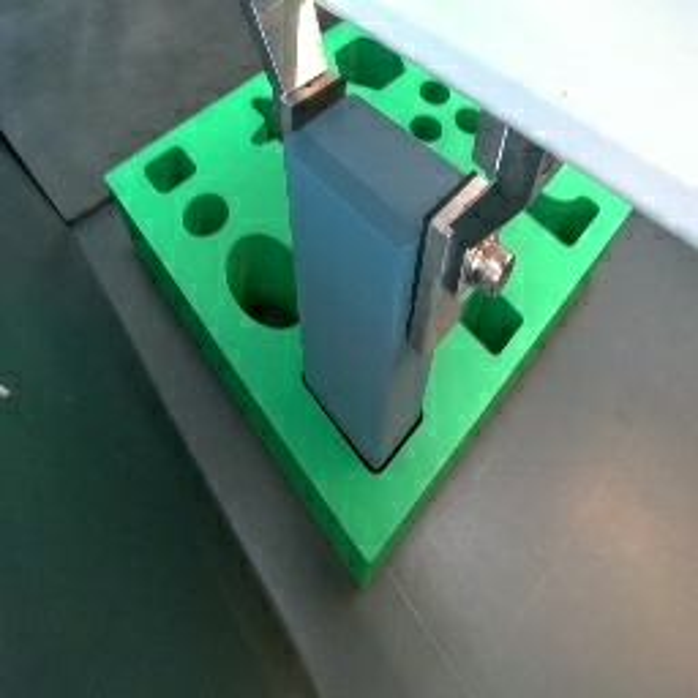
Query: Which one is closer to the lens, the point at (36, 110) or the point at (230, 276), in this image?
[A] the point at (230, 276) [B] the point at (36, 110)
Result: [A] the point at (230, 276)
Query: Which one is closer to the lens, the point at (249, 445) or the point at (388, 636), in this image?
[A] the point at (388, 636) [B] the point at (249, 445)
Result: [A] the point at (388, 636)
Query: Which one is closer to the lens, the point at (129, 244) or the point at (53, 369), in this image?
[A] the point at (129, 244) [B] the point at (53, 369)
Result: [B] the point at (53, 369)
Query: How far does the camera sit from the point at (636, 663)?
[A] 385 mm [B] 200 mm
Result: [B] 200 mm
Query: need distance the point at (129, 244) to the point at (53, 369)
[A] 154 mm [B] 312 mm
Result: [A] 154 mm
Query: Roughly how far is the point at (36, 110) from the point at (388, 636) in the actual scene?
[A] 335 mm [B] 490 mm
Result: [A] 335 mm
